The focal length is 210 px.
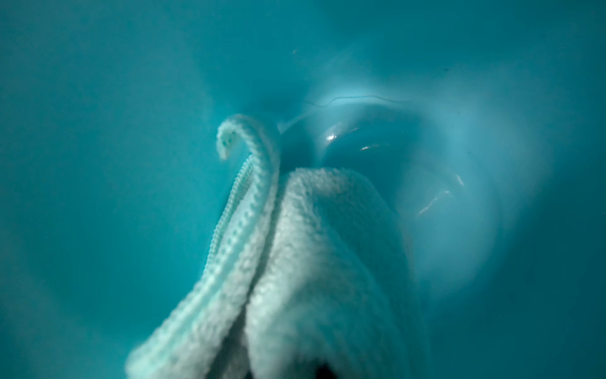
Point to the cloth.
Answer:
(295, 262)

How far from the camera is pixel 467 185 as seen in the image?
10.3 cm

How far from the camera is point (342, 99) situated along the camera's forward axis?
10.1cm

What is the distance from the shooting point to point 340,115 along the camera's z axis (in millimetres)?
105
